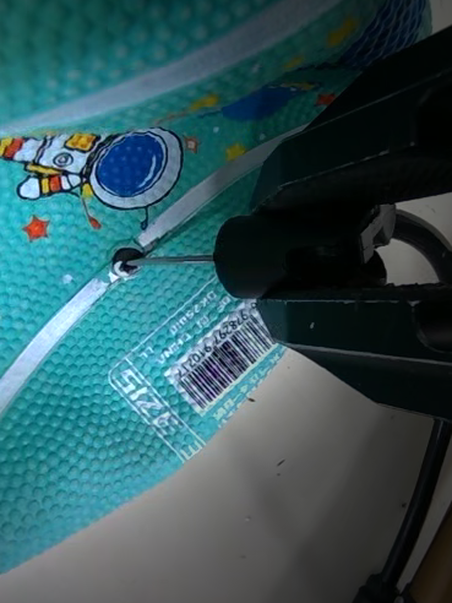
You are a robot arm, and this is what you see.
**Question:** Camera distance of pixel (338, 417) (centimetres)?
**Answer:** 19.8 cm

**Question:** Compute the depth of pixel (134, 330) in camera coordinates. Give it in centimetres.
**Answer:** 11.4 cm

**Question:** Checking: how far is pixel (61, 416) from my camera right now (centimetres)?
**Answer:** 11.0 cm

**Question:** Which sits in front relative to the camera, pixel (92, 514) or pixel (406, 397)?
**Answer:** pixel (406, 397)

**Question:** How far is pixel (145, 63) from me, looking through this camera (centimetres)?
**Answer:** 6.2 cm

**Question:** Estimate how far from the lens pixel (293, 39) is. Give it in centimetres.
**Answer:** 6.7 cm

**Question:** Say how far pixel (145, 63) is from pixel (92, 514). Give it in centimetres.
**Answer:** 9.7 cm

